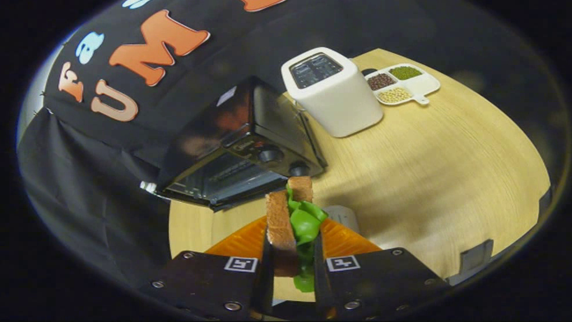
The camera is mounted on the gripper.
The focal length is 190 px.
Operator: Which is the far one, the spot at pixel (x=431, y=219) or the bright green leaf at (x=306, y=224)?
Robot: the spot at pixel (x=431, y=219)
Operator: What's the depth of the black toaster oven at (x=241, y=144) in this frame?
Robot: roughly 24.3 centimeters
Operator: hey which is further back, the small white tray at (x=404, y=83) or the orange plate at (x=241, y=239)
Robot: the small white tray
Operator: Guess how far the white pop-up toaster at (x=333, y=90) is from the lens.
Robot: roughly 26.4 centimeters
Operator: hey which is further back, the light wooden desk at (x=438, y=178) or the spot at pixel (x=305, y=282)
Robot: the light wooden desk at (x=438, y=178)
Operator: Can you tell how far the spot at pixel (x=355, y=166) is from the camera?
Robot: roughly 32.2 centimeters
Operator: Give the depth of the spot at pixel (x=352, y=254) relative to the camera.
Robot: roughly 8.6 centimeters
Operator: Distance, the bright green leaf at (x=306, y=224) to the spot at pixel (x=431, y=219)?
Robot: roughly 21.9 centimeters
